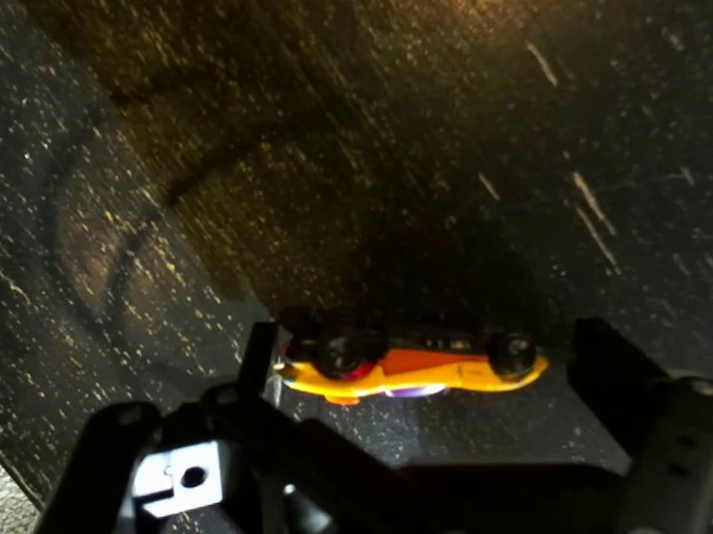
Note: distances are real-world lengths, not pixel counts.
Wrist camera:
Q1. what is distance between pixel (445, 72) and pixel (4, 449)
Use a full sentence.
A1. In the real scene, pixel (445, 72) and pixel (4, 449) are separated by 178 mm, point to point.

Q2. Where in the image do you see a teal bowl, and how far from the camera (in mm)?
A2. There isn't a teal bowl in this view.

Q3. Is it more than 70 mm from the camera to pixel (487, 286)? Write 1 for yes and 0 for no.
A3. 1

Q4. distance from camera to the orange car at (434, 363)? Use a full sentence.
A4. The scene depth at the orange car at (434, 363) is 141 mm.

